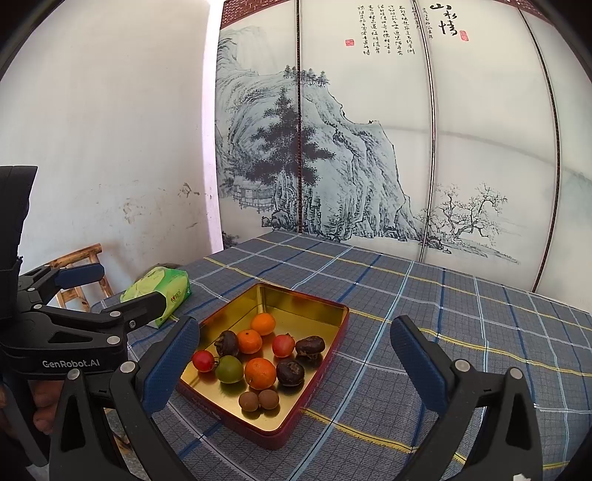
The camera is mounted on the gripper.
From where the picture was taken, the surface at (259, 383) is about 23.5cm away.
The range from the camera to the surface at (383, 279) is 52.8cm.
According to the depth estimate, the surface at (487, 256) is 56.2cm from the camera.
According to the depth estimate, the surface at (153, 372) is 6.2cm from the camera.
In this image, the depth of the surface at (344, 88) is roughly 65.1cm.
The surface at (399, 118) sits 61.0cm from the camera.
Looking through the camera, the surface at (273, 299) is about 41.3cm away.
